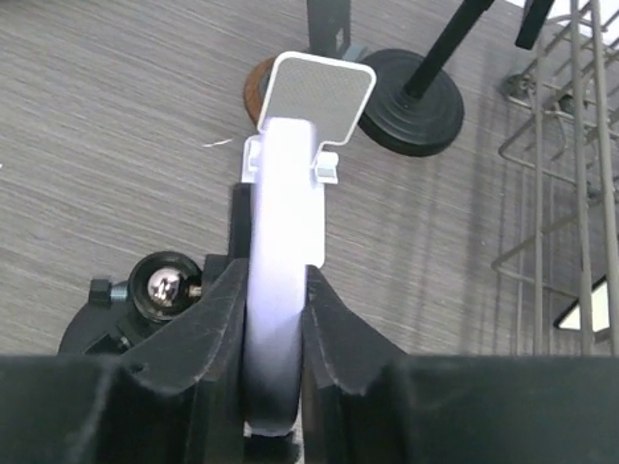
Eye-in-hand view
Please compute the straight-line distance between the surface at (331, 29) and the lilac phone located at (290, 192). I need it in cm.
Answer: 29.1 cm
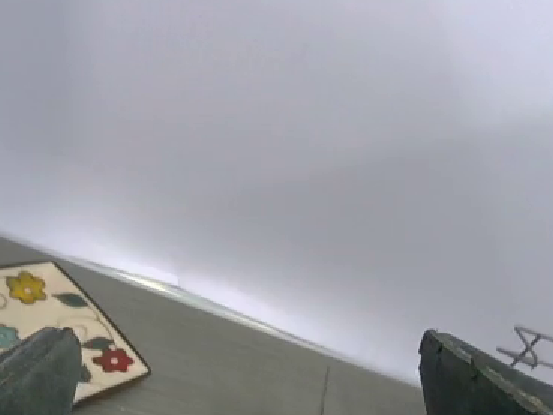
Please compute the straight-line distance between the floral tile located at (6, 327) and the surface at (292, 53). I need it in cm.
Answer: 45.3 cm
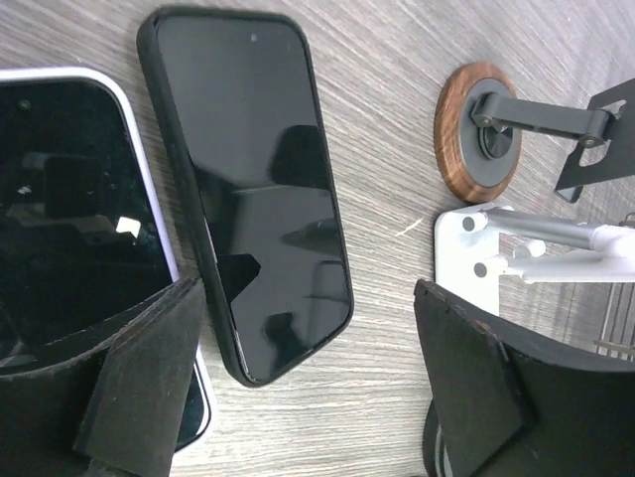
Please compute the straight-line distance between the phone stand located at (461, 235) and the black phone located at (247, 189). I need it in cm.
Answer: 14.9 cm
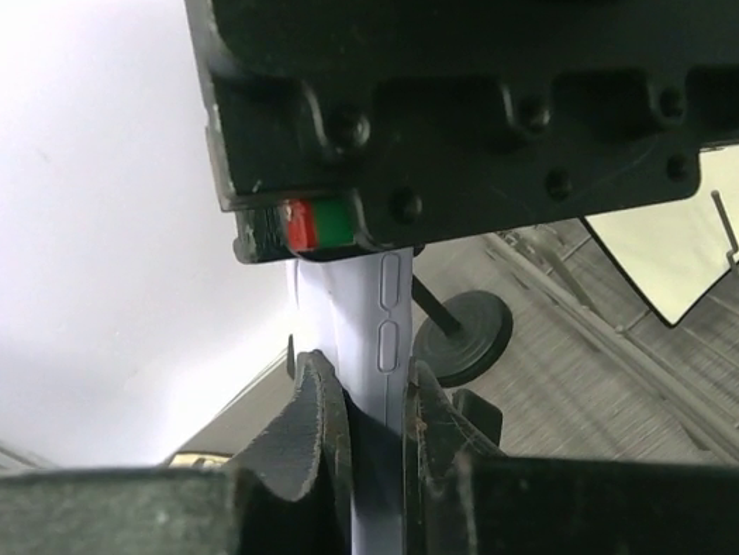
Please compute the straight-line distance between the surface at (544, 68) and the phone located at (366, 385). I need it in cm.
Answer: 7.6 cm
